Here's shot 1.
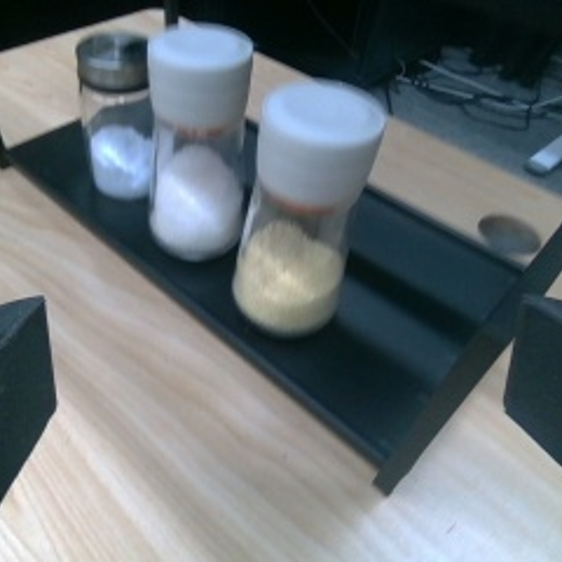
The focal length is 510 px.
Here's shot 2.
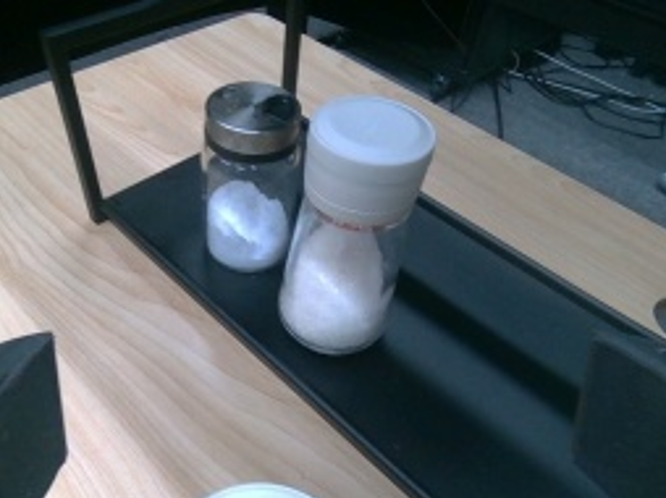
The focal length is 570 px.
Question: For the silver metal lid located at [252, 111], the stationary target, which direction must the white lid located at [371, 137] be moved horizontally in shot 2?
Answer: left

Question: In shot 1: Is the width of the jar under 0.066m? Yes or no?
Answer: yes

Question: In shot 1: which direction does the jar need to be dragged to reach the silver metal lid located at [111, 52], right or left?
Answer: left

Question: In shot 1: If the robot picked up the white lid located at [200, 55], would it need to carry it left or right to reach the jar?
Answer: right

